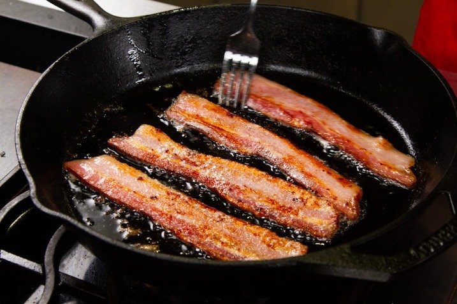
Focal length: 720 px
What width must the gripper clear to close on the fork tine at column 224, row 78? ~0.5 cm
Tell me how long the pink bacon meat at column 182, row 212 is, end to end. ~17.3 cm
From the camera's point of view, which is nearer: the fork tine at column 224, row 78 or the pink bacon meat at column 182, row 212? the pink bacon meat
